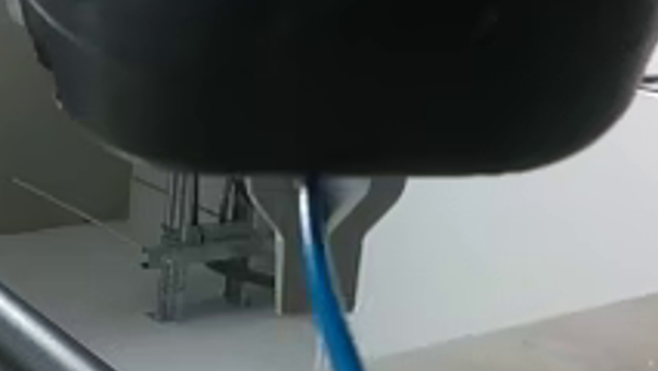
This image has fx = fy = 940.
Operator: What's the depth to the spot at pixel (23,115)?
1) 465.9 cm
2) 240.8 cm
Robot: 2) 240.8 cm
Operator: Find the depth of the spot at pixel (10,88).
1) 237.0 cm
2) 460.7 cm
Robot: 1) 237.0 cm
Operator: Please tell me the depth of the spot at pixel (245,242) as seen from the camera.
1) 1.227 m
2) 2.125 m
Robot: 2) 2.125 m
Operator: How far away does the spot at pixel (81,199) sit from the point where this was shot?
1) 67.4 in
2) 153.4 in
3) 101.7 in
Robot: 3) 101.7 in
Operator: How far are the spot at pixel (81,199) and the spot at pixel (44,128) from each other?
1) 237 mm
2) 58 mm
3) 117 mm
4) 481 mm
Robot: 1) 237 mm
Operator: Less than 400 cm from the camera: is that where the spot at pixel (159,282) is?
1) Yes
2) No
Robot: 1) Yes
